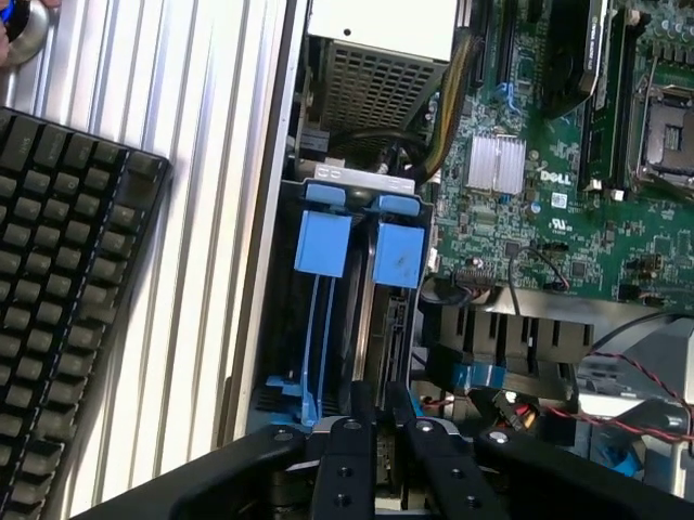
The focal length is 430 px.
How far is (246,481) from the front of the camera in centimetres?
9.2

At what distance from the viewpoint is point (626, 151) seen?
34.9cm

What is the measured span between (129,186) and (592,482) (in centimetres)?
31.4

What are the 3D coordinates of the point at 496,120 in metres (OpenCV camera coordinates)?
(0.120, -0.116, 0.342)

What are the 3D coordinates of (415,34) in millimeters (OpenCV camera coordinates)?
(30, -99, 182)

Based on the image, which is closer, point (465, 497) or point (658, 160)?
point (465, 497)

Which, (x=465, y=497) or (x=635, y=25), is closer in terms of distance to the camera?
(x=465, y=497)

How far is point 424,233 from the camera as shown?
0.191 metres

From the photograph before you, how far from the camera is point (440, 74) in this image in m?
0.194

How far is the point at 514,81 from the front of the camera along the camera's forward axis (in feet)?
1.132

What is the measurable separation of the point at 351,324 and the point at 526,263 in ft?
0.657

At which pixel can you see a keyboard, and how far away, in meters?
(66,303), 0.294 meters

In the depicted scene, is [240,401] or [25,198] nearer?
[240,401]

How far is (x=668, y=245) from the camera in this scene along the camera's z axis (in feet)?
1.165

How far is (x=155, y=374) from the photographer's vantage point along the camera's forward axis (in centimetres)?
32.9

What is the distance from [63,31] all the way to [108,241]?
0.589 feet

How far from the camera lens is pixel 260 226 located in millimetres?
168

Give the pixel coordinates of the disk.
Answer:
(377,325)

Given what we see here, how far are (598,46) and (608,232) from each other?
0.477 ft
